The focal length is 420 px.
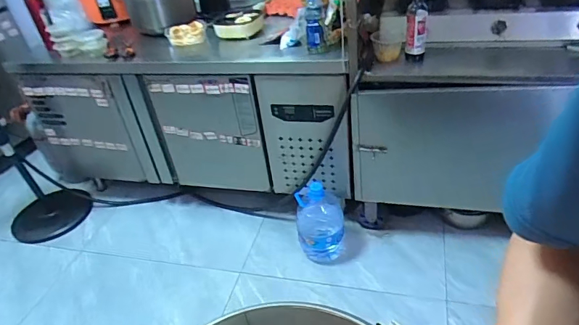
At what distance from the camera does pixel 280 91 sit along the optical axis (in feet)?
4.986

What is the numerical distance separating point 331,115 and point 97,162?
1207 millimetres

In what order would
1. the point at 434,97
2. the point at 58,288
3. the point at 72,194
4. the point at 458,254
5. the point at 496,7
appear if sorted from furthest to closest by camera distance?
the point at 72,194, the point at 58,288, the point at 458,254, the point at 496,7, the point at 434,97

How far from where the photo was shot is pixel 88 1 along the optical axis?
1.958 m

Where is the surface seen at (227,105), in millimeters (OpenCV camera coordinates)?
(-242, -222, 1636)

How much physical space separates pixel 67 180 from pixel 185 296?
3.796 ft

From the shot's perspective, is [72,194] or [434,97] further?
[72,194]

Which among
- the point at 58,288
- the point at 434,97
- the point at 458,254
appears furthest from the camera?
the point at 58,288

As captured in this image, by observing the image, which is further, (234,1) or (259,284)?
(234,1)

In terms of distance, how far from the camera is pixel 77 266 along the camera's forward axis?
1.852 m

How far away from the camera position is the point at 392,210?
6.023 feet

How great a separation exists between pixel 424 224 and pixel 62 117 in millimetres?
1657

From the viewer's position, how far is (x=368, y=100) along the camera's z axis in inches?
53.92

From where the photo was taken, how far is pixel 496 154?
144.6 centimetres

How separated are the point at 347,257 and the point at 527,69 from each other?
0.930m

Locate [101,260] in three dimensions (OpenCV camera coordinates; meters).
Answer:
(-0.833, 0.433, 1.861)

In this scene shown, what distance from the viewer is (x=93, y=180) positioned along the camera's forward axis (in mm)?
2190

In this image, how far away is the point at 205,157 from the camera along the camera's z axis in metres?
1.825

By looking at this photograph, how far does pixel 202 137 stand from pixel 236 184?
10.80 inches

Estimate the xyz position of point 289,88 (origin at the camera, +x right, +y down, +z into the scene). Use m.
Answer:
(0.001, -0.266, 1.499)

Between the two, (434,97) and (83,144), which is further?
(83,144)

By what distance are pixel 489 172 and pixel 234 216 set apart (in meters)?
1.124

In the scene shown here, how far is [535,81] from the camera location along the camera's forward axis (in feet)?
4.073
